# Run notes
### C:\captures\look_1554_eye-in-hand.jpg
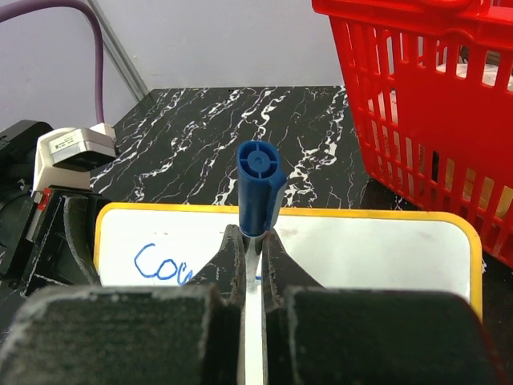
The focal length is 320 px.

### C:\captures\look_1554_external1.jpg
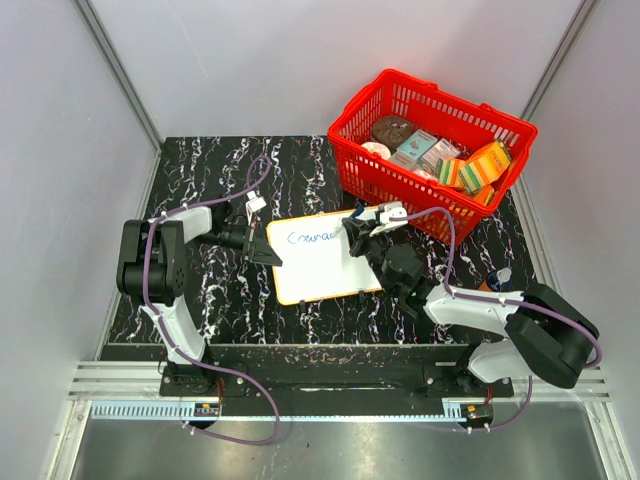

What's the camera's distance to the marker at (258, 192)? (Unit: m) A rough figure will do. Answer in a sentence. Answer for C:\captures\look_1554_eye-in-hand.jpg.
From where the picture was taken, the marker at (258, 192) is about 0.09 metres away.
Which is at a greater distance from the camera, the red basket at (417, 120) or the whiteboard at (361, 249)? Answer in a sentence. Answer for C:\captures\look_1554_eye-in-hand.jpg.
Checking the red basket at (417, 120) against the whiteboard at (361, 249), the farther from the camera turns out to be the red basket.
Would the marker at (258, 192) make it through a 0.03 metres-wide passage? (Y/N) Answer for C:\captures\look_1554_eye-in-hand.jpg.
Y
